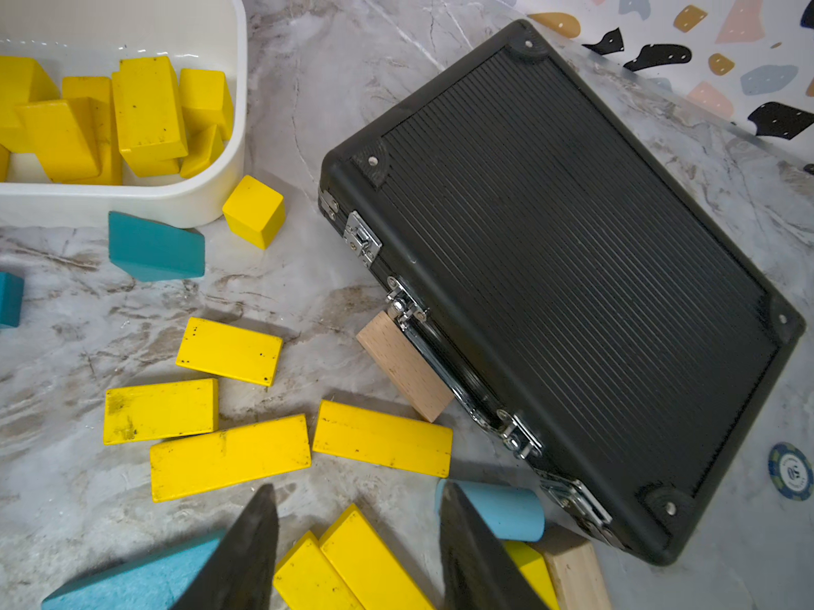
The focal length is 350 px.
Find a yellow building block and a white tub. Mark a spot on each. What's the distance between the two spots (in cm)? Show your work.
Yellow building block: pixel (197, 465), depth ≈ 20.4 cm
White tub: pixel (77, 35), depth ≈ 25.3 cm
Gap in the image plane ≈ 29.5 cm
Depth gap = 25.3 − 20.4 = 4.9 cm
Distance = √(gap in the image plane² + depth gap²) = √(29.5² + 4.9²) = 29.9 cm
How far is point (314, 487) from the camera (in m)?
0.225
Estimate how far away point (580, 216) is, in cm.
22.8
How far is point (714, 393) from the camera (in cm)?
21.6
